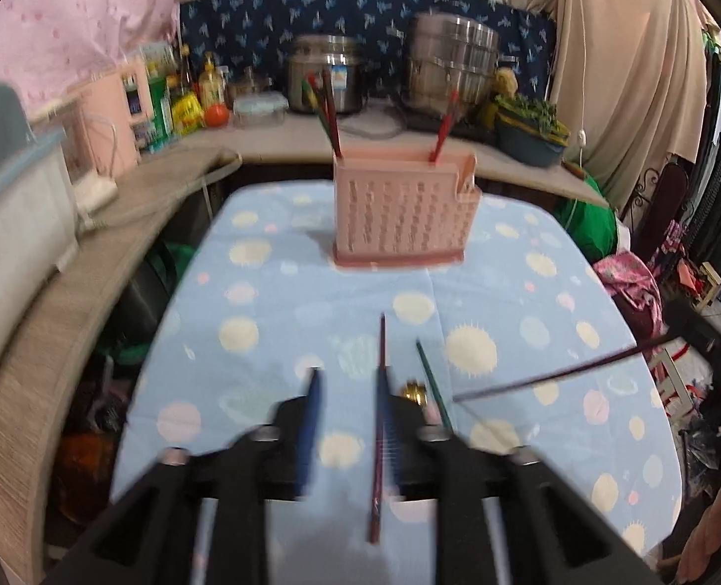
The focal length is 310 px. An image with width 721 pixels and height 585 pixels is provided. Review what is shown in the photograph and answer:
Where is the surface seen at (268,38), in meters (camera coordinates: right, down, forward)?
(-0.327, -0.939, 0.793)

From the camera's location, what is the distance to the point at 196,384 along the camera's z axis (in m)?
0.266

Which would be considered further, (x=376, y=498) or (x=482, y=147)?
(x=482, y=147)

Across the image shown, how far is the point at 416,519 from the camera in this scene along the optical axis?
19.8 cm

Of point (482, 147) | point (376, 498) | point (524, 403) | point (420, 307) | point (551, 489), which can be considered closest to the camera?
point (551, 489)

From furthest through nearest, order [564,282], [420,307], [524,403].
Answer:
1. [564,282]
2. [420,307]
3. [524,403]

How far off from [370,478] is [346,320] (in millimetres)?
172

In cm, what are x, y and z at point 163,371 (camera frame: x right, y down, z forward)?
(-21.0, 8.4, 26.9)

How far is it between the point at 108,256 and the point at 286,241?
0.259m

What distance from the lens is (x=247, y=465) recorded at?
0.203 ft

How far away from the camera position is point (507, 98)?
678 mm

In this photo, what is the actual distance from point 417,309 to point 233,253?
0.265m

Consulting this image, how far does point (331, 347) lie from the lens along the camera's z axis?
313 mm

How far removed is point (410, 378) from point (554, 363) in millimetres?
185

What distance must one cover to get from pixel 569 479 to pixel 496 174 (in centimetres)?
64.2

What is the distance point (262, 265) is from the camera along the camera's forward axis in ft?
1.288

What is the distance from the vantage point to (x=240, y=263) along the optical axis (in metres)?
0.395

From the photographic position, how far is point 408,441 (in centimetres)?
7.8

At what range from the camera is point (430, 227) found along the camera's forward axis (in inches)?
14.53

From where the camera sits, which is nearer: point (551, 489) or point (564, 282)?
point (551, 489)

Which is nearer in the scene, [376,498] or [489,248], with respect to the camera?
[376,498]

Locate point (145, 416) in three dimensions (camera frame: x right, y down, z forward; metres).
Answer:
(-0.214, 0.124, 0.231)

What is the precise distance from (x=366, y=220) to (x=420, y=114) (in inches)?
23.83
